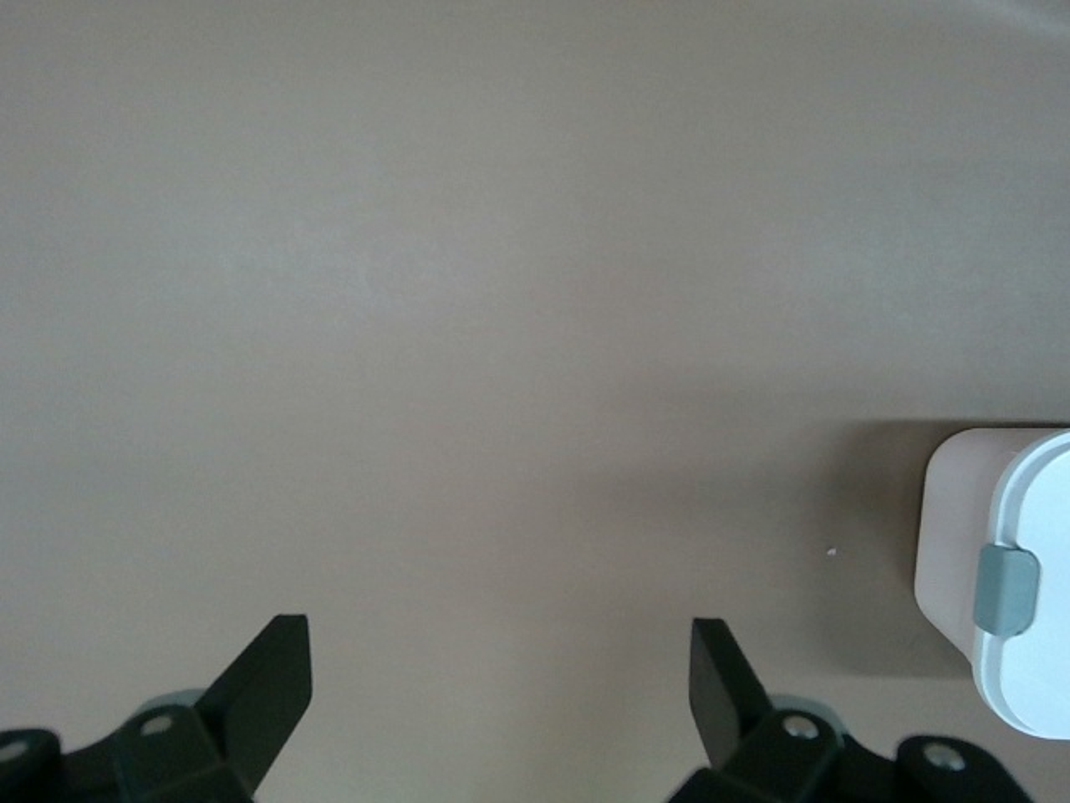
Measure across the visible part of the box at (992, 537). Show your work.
Real span ≈ 22.1 cm
Edges: (992, 429), (992, 708)
Span in the image = 708 - 429 = 279 px
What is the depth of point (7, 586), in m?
0.64
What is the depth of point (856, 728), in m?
0.65
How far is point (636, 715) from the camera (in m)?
0.65
